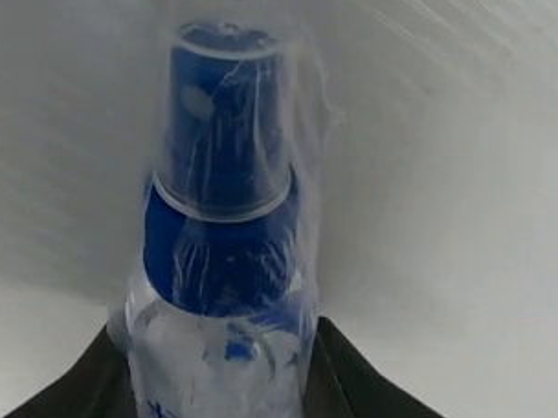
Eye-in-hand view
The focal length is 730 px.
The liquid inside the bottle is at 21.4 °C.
Q: If I'm looking through this camera, how far away is pixel column 188, row 140? (Unit: m)
A: 0.091
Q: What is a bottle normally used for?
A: Holding liquid
Q: Tell me the distance from the viewpoint to the bottle at column 221, row 305. (Unit: m)
A: 0.104
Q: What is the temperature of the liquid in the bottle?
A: 21.4 °C
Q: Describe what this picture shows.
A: A bottle with a blue top, wrapped in clear plastic, is between two dark gripper fingers in front of a plain grey surface.
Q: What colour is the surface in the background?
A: Grey
